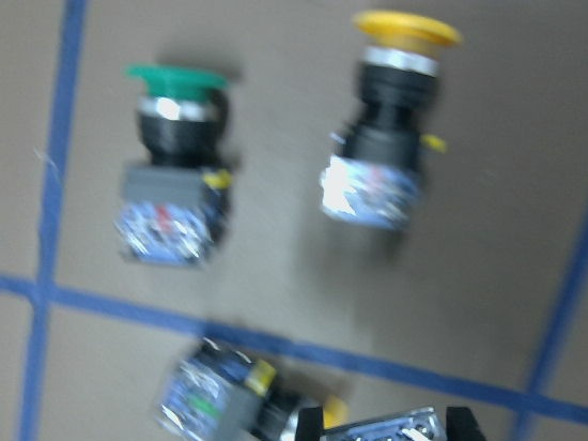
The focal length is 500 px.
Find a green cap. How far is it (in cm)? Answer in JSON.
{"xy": [174, 82], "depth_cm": 18.2}
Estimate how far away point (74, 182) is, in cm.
22.4
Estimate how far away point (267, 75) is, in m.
0.210
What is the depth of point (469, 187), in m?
0.218
